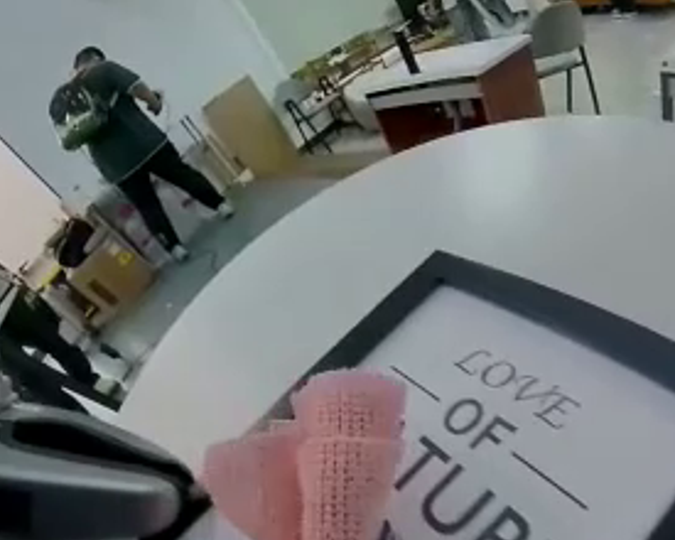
What's the depth of the spot at column 479, row 271 in this frame, in cm? 16.3 cm
Distance of the spot at column 578, row 128 from the lens, in cm? 25.4 cm
Is it the case that the spot at column 114, row 501 lies farther from the camera than the spot at column 568, row 484? yes
Need depth of the spot at column 553, row 165 from the camera. In cm, please. 23.0 cm
Estimate the camera's range to the spot at column 119, row 330. In cm, please. 237.4 cm
The spot at column 605, row 521 is how far from the camera, in cm? 7.1 cm
Checking: how far is the spot at column 114, row 501 from the spot at column 568, row 484, in cm? 15.7 cm
